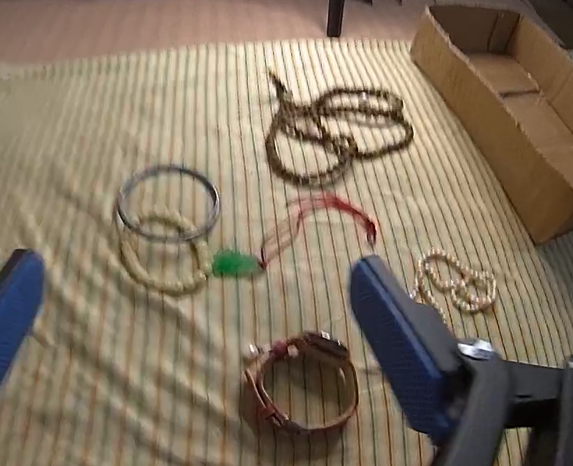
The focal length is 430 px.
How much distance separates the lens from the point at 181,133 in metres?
0.33

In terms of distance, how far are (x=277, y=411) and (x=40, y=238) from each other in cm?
19.0

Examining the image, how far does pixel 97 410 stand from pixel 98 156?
7.55 inches

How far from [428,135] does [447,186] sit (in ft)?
0.19

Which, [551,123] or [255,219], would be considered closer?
[255,219]

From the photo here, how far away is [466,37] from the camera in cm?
43.8

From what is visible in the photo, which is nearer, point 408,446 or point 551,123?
point 408,446

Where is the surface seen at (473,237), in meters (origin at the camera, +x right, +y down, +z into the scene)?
(0.147, 0.009, 0.317)

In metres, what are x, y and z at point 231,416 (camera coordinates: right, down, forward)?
(-0.026, 0.105, 0.228)

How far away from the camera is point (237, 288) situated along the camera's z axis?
0.27 metres

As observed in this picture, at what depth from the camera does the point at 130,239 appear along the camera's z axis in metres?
0.27

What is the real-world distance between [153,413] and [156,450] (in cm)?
2.2

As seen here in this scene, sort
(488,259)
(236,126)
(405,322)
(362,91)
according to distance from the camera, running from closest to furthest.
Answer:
1. (405,322)
2. (488,259)
3. (236,126)
4. (362,91)

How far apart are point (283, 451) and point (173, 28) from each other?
1.350ft

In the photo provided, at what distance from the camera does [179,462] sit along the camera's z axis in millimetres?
210

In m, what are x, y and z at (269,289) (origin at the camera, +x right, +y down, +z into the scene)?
(-0.010, 0.036, 0.273)

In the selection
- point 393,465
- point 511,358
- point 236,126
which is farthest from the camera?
point 236,126

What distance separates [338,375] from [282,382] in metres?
0.03

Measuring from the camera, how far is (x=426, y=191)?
0.34 metres

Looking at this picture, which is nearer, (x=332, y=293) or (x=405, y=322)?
(x=405, y=322)

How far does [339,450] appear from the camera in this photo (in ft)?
0.74

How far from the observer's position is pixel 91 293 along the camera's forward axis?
0.25 meters

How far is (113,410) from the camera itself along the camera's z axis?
21.8cm
